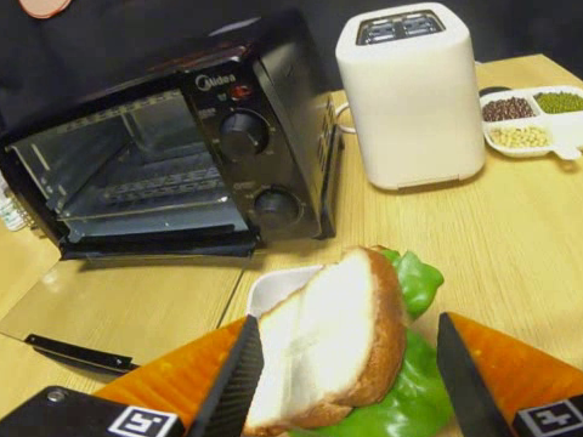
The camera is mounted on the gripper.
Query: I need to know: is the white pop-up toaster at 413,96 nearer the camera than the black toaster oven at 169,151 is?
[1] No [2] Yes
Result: [2] Yes
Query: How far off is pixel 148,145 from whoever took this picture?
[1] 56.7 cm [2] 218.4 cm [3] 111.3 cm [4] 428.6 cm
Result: [1] 56.7 cm
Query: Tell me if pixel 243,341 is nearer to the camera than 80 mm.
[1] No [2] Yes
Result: [1] No
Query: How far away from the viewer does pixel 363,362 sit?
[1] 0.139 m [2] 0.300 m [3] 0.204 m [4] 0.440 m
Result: [1] 0.139 m
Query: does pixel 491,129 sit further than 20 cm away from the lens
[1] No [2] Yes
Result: [2] Yes
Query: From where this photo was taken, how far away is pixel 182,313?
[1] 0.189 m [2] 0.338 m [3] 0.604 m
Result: [2] 0.338 m
